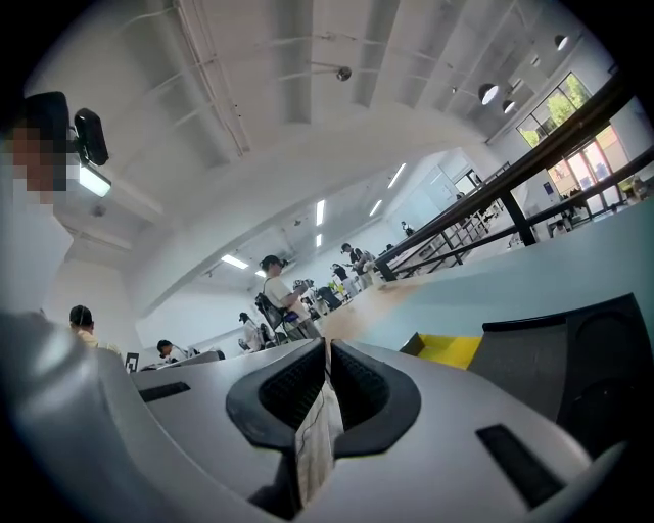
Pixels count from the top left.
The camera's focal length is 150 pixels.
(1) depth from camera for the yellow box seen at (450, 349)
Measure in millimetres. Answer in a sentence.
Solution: Seen from the camera, the yellow box seen at (450, 349) lies at a depth of 264 mm.
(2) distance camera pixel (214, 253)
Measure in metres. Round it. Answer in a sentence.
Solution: From the viewpoint of this photo, pixel (214, 253) is 1.77 m away.
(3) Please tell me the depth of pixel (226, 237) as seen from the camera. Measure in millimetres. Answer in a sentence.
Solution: From the lens, pixel (226, 237) is about 1805 mm away.
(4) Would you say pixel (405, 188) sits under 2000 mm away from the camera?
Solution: no
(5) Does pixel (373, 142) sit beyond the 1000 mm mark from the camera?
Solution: yes
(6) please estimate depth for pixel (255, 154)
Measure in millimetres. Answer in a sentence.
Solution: Pixel (255, 154) appears at a camera distance of 2010 mm.
